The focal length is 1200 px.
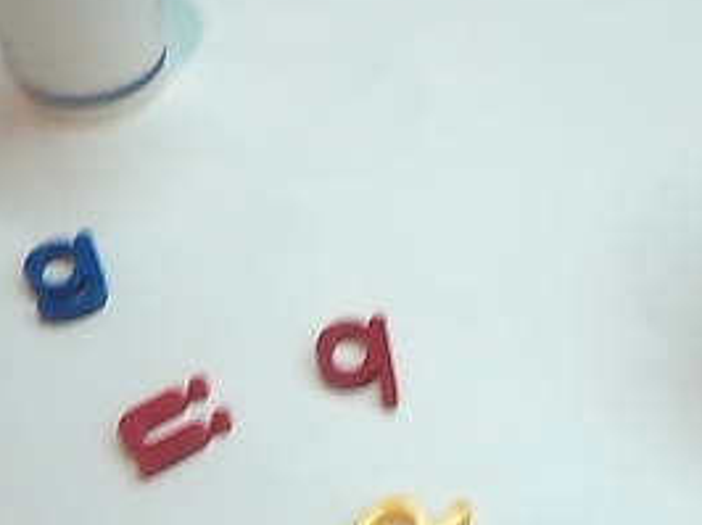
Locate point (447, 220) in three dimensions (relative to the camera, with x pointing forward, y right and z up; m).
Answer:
(0.405, 0.032, 0.014)

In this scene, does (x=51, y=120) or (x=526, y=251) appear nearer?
(x=526, y=251)

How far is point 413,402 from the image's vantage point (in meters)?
0.359

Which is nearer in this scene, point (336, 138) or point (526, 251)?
point (526, 251)

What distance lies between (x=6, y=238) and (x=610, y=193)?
0.667ft

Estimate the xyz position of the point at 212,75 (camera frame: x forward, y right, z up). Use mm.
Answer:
(461, -53, 72)

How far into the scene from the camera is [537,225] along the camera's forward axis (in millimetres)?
401

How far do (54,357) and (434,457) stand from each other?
0.121m

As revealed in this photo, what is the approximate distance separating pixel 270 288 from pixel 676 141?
0.509 ft

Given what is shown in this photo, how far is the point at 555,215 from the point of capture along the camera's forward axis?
0.403m

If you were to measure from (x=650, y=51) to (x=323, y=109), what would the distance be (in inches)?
5.13

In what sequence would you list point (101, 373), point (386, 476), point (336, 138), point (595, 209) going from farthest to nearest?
point (336, 138)
point (595, 209)
point (101, 373)
point (386, 476)

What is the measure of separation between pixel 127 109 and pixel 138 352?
10.8 centimetres

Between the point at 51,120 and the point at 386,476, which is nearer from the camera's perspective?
the point at 386,476

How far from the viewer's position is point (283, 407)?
36.1 cm

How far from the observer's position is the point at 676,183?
409mm

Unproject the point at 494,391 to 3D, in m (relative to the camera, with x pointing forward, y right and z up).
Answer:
(0.359, 0.043, -0.039)

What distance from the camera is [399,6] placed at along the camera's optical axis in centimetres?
48.2

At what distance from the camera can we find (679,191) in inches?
16.02

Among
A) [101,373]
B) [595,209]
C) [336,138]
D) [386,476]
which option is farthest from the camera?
[336,138]

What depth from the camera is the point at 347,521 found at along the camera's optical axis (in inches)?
13.24

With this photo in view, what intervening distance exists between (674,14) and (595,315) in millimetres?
160

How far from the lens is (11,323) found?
1.277 feet
